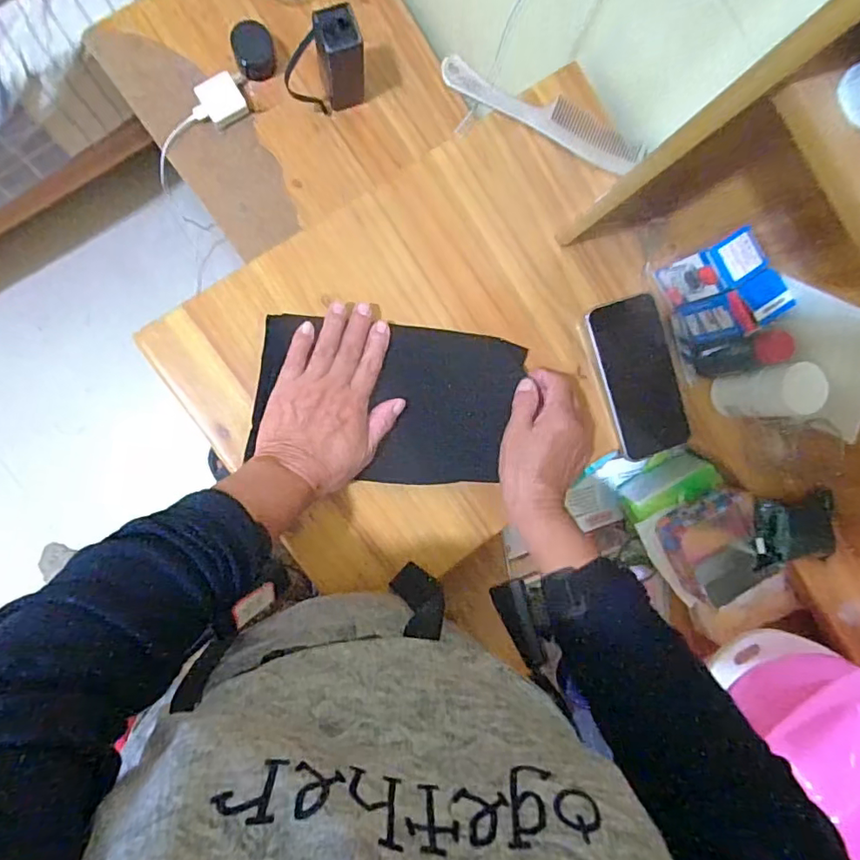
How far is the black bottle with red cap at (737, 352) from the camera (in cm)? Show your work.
Opposite edges: (692, 366), (794, 341)
Actual size ≈ 10.3 cm
Size in the image = √((794 − 692)² + (366 − 341)²) = 105 px
Focal length ≈ 540 px
Depth = focal length × actual size / size in the image = 540 × 10.3 / 105 = 53.0 cm
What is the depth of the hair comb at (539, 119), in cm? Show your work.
Opposite edges: (442, 60), (638, 163)
Actual size ≈ 22.0 cm
Size in the image = √((638 − 442)² + (163 − 60)²) = 221 px
Depth = focal length × actual size / size in the image = 540 × 22.0 / 221 = 53.8 cm
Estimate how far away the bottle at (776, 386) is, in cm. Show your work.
Opposite edges: (711, 402), (829, 385)
Actual size ≈ 11.6 cm
Size in the image = √((829 − 711)² + (402 − 385)²) = 119 px
Depth = focal length × actual size / size in the image = 540 × 11.6 / 119 = 52.6 cm
